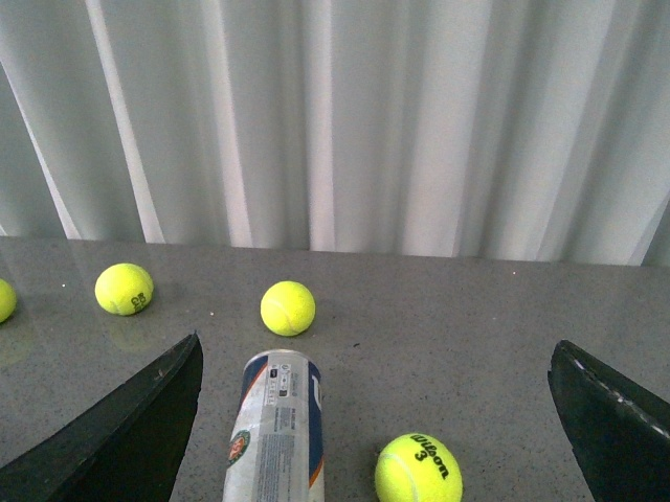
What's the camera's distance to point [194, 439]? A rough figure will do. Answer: 400 millimetres
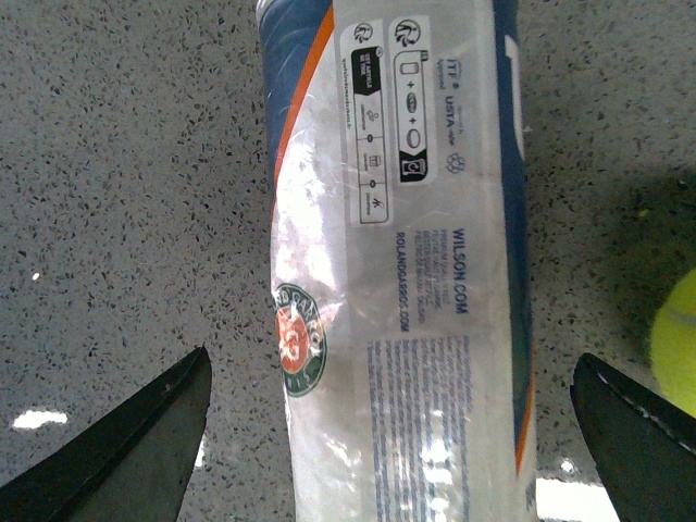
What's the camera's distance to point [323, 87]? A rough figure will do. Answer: 97 millimetres
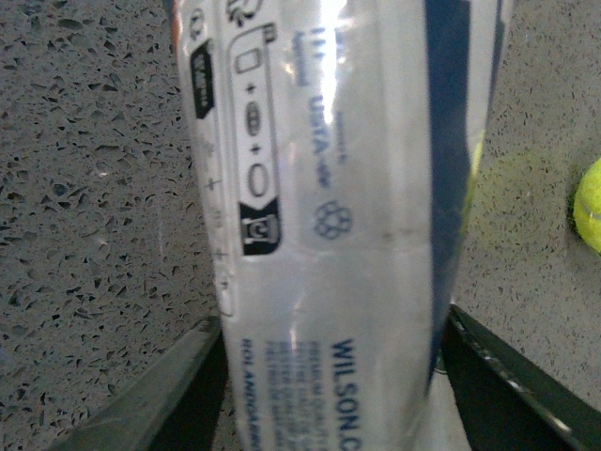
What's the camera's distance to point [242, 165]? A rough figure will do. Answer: 64 millimetres
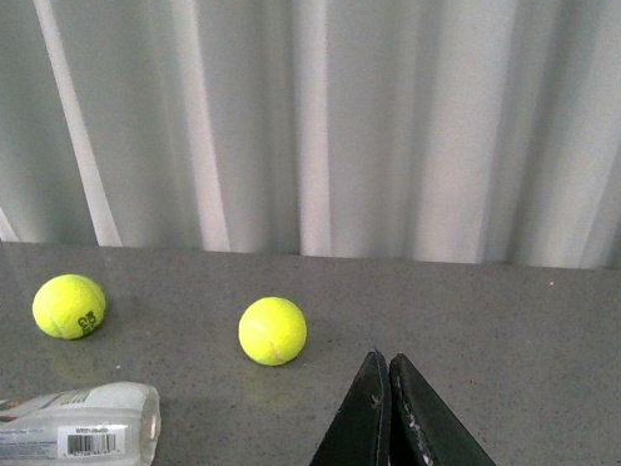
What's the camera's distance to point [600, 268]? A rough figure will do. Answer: 688 millimetres
